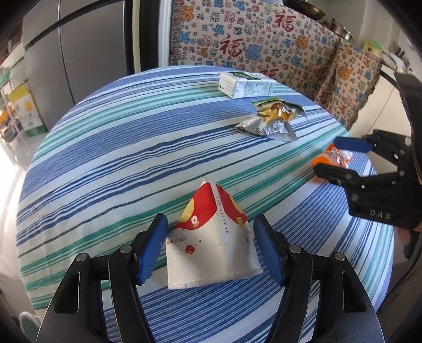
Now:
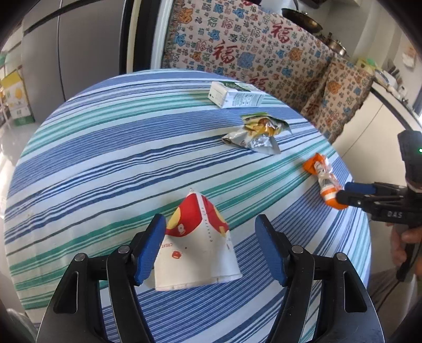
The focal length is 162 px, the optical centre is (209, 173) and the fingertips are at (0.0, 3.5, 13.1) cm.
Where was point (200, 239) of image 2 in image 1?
[215, 231]
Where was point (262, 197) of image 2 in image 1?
[280, 186]
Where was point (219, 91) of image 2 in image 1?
[228, 81]
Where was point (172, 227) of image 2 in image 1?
[186, 220]
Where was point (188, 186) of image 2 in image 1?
[201, 176]
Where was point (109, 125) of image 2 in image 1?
[119, 123]
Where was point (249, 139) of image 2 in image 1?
[263, 126]
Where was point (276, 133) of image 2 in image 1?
[290, 118]
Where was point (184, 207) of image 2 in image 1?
[198, 198]
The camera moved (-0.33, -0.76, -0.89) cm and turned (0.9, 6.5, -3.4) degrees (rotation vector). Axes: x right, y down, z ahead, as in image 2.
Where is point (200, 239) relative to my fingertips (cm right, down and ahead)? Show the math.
Match in image 1: (215, 231)
Lens distortion: small
Without the rotation = (215, 231) rotated by (-0.9, -6.5, 3.4) degrees = (193, 234)
Shift in x = 193 - 200 = -7 px, too small to triangulate
Depth: about 10.7 cm
Right of the camera: about -0.6 cm
Down from the camera: about 4.7 cm
Offset = (right, down, depth) - fingertips = (-0.6, 4.7, 10.7) - (0.0, 3.5, 13.1) = (-0.6, 1.2, -2.4) cm
Between the fingers? maybe
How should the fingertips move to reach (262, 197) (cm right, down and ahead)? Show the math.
Match in image 1: (280, 186)
Lens distortion: small
Without the rotation = (280, 186) rotated by (-0.9, -6.5, 3.4) degrees = (258, 191)
Shift in y = 191 - 197 = -6 px, too small to triangulate
Depth: about 17.2 cm
Right of the camera: about 5.9 cm
Down from the camera: about 2.7 cm
Offset = (right, down, depth) - fingertips = (5.9, 2.7, 17.2) - (0.0, 3.5, 13.1) = (5.9, -0.8, 4.1) cm
Between the fingers? no
